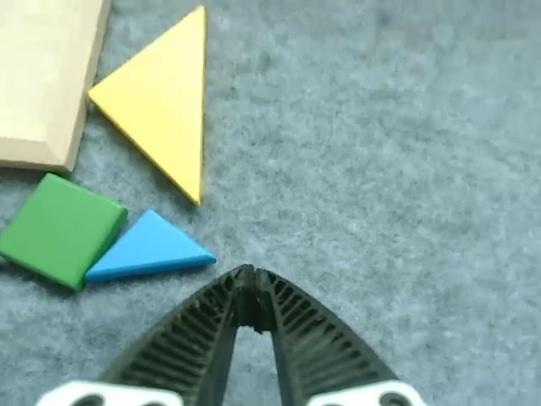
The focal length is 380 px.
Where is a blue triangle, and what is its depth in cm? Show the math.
Pixel: (143, 247)
Endpoints: (142, 214), (151, 273)
Size in the image = √((151 - 142)² + (273 - 214)²) = 60 px
True size ≈ 2.3 cm
Distance from the camera = focal length × true size / size in the image = 380 × 2.3 / 60 = 14.6 cm
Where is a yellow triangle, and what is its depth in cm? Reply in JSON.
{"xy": [165, 111], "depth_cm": 16.3}
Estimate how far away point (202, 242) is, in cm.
15.8
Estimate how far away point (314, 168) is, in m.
0.174
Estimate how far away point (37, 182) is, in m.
0.157
